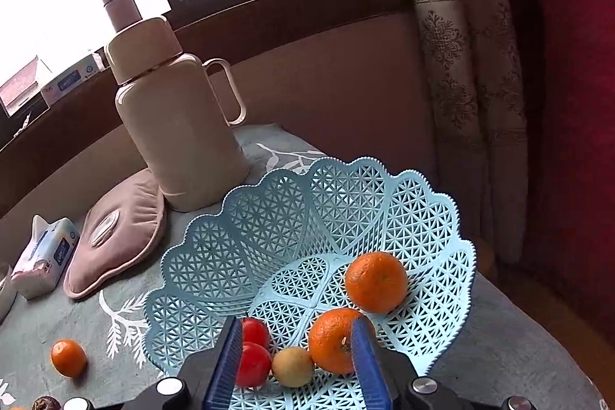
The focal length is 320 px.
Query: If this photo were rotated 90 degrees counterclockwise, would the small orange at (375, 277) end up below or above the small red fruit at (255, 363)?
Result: above
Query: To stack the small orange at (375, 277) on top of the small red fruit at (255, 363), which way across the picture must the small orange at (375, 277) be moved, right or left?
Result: left
